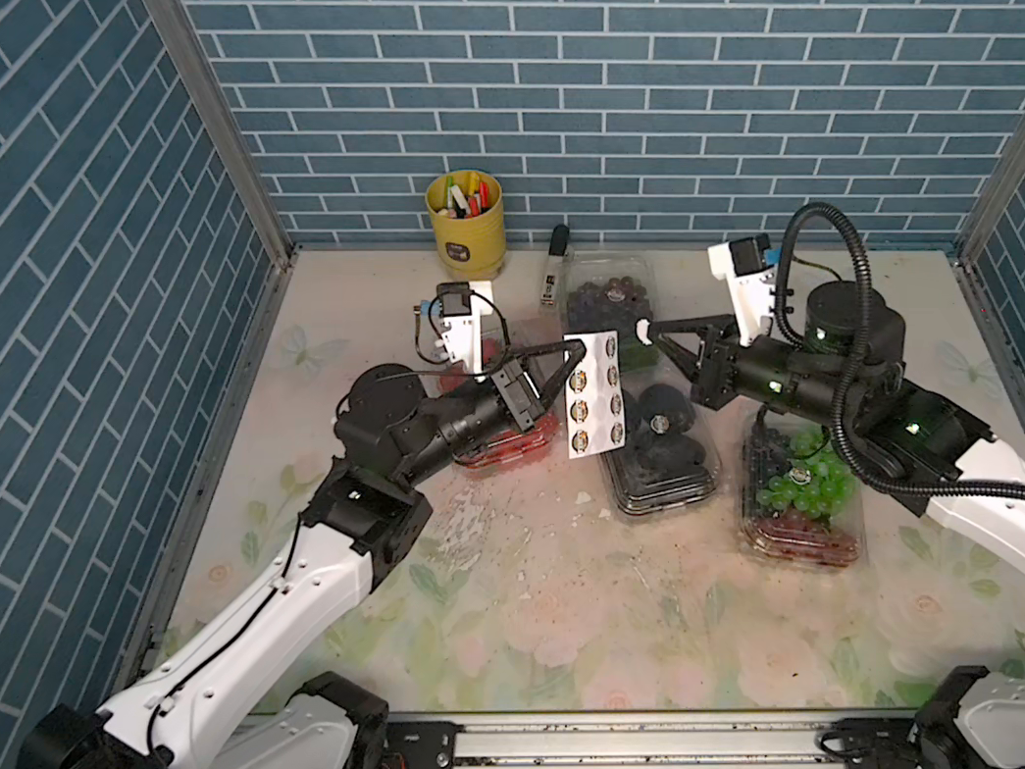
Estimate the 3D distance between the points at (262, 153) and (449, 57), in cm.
35.6
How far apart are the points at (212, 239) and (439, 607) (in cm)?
63.3
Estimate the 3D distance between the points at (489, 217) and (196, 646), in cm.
72.3
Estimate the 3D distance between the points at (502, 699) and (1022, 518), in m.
0.58
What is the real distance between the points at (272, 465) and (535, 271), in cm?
48.8
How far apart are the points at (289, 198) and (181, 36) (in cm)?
30.0
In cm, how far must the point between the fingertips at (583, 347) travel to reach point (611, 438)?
10.2
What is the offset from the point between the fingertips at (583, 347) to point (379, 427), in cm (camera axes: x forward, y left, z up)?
-15.1, 14.9, -5.2
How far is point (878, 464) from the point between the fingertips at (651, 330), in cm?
24.6
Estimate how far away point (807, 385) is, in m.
0.59
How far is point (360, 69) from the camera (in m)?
1.01
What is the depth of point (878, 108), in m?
1.06
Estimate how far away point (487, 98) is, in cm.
105.0
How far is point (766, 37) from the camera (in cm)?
97.8
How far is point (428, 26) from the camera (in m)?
0.97
